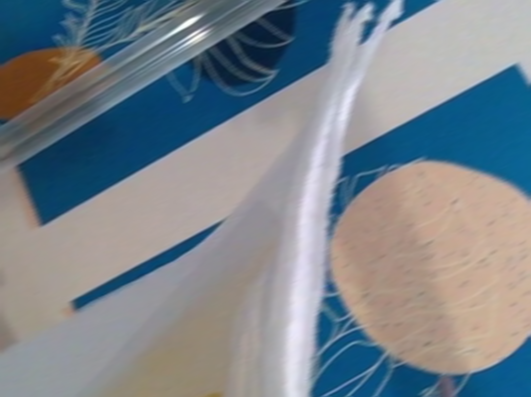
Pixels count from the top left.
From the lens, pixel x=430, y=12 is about 682mm away.
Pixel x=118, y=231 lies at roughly 719mm from the camera.
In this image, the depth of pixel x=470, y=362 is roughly 623mm.
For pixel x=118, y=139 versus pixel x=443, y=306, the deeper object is pixel x=118, y=139.
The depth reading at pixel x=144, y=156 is 726mm.
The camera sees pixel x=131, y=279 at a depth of 706mm.
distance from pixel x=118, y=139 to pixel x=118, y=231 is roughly 121mm
